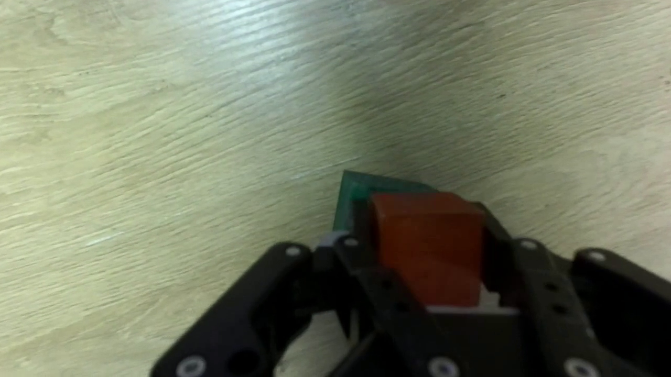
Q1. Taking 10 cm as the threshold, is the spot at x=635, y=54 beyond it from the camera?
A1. Yes.

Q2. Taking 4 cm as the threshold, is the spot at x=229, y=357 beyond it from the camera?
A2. Yes.

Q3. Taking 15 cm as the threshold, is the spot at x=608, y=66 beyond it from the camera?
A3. Yes.

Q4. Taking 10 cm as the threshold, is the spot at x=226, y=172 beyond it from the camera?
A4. Yes.

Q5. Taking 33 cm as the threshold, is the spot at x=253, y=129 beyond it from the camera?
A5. No.

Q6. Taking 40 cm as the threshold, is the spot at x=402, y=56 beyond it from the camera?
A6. No.

